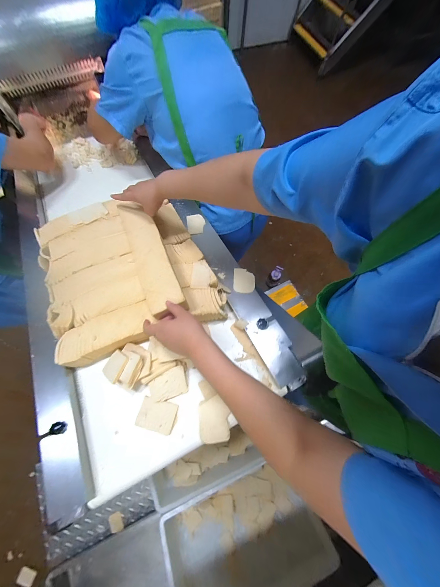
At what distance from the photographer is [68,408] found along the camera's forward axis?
0.44m

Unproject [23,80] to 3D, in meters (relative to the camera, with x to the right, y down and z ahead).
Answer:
(-0.727, -0.791, 0.774)

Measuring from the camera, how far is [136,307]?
490mm

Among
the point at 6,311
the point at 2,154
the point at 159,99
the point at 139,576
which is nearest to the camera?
the point at 159,99

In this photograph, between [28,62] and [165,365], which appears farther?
[28,62]

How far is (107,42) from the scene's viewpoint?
0.65 metres

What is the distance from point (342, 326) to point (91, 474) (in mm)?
505

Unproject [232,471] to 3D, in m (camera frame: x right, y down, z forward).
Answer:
(0.064, 0.906, 1.064)

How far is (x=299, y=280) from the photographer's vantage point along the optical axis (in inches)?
64.96

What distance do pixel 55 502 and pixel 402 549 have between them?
506 mm

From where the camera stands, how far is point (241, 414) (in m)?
0.31

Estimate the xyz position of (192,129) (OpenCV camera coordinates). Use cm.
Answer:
(-7.5, -44.6, 56.8)

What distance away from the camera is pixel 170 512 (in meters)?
0.97

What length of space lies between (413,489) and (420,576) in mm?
49

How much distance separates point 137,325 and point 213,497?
114.8cm

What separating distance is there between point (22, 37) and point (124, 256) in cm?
81.4

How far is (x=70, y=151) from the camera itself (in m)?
0.84

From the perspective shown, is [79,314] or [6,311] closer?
[79,314]

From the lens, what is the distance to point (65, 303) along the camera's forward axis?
0.50 m

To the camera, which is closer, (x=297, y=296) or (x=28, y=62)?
(x=28, y=62)

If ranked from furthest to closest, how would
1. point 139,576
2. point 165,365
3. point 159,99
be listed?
point 139,576
point 159,99
point 165,365

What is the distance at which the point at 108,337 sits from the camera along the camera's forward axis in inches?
18.18

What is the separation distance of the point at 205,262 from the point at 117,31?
69.5 cm
